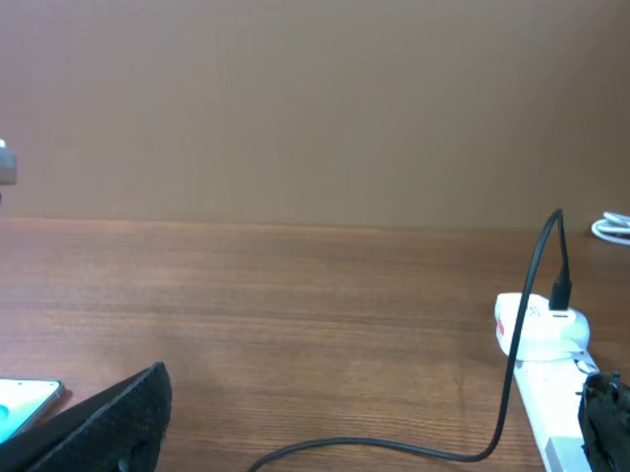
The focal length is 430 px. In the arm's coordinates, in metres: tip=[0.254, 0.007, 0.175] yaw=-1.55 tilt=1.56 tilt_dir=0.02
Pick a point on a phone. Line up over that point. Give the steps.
Phone: at (5, 404)
Where the gripper would land: below the image
Gap right in the image ≈ -0.274 m
Gap up in the image ≈ 0.158 m
Image right, in the arm's axes = (cos(yaw), sin(yaw)) = (cos(-1.55), sin(-1.55)) = (0.021, -1.000)
Image up, in the arm's axes = (-sin(yaw), cos(yaw)) = (1.000, 0.021)
Move = gap right × image right + gap up × image up = -0.274 × (0.021, -1.000) + 0.158 × (1.000, 0.021) = (0.152, 0.277) m
New position = tip + move = (0.254, 0.007) + (0.152, 0.277) = (0.406, 0.284) m
Length of the move = √(0.152² + 0.277²) = 0.316 m
Lined up before the move (within 0.02 m)? 0.316 ≥ 0.02, so no
